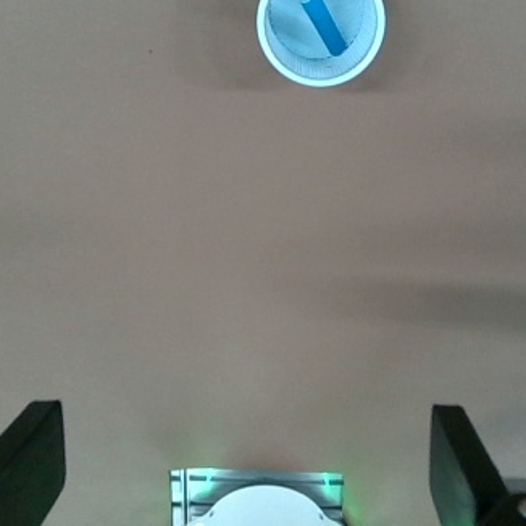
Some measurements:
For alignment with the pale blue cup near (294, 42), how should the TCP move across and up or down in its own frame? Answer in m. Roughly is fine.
0.01 m to the right; 0.14 m up
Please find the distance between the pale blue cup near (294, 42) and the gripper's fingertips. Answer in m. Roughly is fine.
0.41 m
